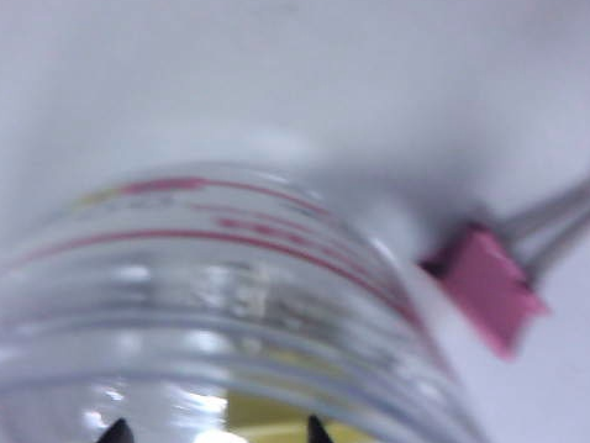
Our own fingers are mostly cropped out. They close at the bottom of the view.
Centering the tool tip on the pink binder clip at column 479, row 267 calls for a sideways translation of 50 mm right.
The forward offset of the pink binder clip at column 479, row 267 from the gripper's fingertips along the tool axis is 32 mm.
